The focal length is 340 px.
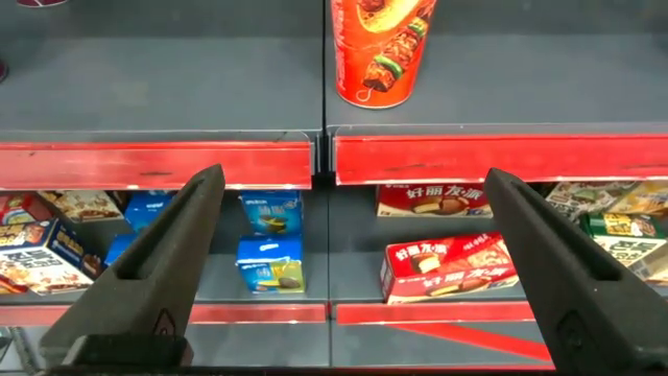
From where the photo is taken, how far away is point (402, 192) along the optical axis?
0.632 meters

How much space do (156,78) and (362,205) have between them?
479 millimetres

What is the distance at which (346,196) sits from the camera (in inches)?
28.43

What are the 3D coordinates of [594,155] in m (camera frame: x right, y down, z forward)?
(0.222, -0.027, 0.286)

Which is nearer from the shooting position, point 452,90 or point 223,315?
point 452,90

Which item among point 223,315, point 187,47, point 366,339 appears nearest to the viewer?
point 187,47

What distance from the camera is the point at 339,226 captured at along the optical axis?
0.684 metres

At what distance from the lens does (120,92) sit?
29.8cm

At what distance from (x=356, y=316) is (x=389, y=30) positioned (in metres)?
0.502

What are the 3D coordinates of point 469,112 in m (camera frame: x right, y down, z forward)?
(0.117, -0.064, 0.291)

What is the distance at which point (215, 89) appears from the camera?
0.301 meters

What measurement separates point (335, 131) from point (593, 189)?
0.517 metres

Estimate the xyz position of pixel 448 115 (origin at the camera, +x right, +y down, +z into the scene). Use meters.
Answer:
(0.098, -0.061, 0.289)

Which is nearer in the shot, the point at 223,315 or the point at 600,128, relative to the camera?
the point at 600,128

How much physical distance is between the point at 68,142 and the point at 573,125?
1.352 ft

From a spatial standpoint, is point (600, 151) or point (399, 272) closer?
point (600, 151)

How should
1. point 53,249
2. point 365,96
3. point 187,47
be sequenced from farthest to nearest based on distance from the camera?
point 53,249 → point 187,47 → point 365,96

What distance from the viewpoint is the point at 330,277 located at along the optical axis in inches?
24.52

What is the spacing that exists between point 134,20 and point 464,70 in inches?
13.90

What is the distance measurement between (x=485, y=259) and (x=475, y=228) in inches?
5.95

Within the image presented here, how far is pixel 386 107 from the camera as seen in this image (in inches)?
11.53

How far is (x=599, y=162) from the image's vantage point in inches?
11.42

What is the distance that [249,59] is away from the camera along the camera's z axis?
0.329 metres
